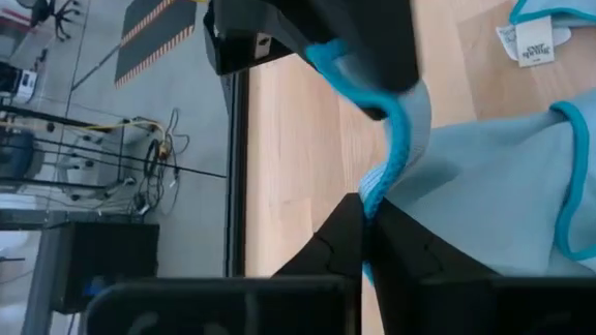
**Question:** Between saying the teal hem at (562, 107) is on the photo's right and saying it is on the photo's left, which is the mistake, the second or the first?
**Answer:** the second

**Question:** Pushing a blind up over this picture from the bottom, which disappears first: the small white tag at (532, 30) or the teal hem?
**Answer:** the teal hem

